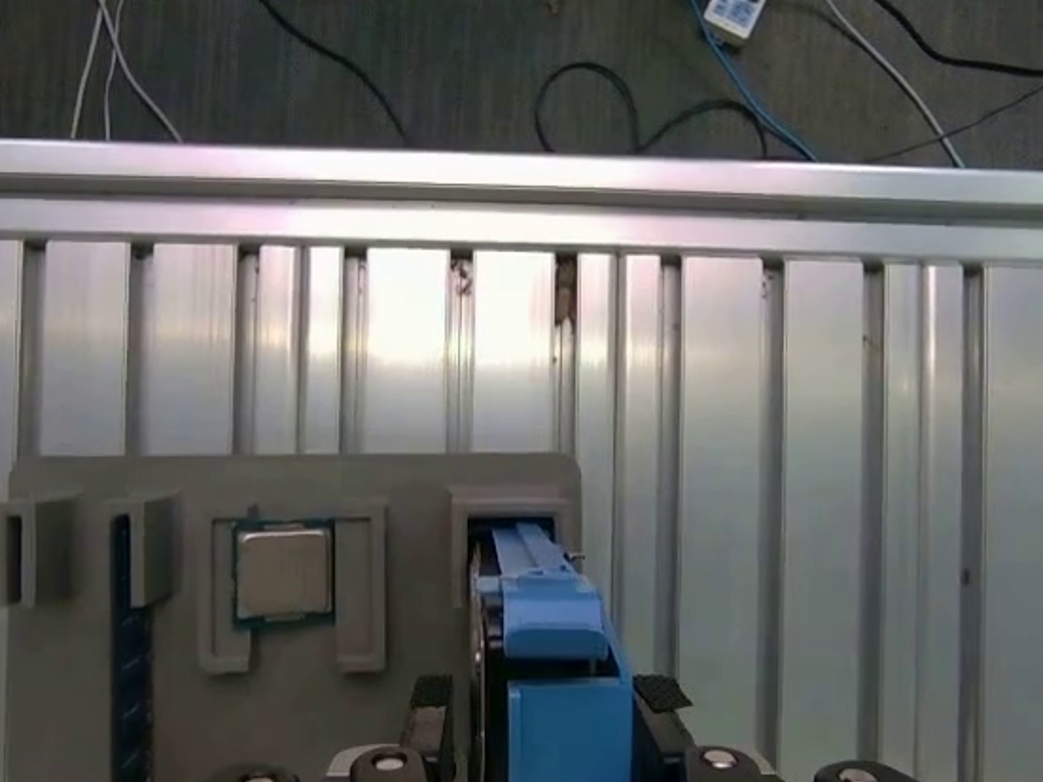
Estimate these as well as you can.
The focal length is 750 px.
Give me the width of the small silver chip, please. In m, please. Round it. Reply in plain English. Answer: The small silver chip: about 0.03 m.
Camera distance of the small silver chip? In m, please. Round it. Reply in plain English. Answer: 0.26 m, roughly.
